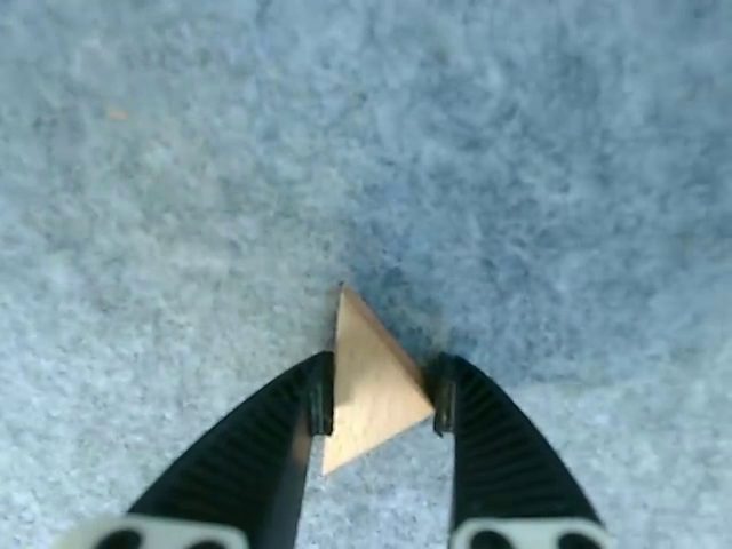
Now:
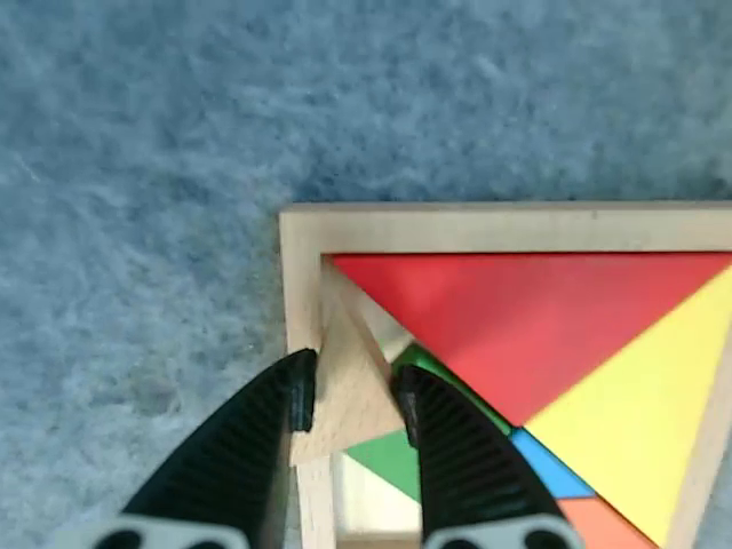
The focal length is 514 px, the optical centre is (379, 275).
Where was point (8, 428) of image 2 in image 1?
out of view
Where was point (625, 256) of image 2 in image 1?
out of view
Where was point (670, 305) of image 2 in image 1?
out of view
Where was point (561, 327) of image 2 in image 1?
out of view
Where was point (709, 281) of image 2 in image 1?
out of view
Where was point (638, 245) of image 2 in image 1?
out of view
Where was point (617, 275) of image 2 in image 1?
out of view
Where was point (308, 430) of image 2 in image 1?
on the gripper
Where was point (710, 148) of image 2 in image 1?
out of view
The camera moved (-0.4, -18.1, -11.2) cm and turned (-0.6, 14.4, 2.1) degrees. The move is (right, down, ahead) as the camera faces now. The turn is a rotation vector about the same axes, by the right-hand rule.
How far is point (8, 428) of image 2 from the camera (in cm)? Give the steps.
Match in image 1: out of view, so can't triangulate
Depth by eye ~ 14.7 cm
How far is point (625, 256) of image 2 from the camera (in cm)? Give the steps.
Match in image 1: out of view, so can't triangulate
Depth by eye ~ 12.3 cm
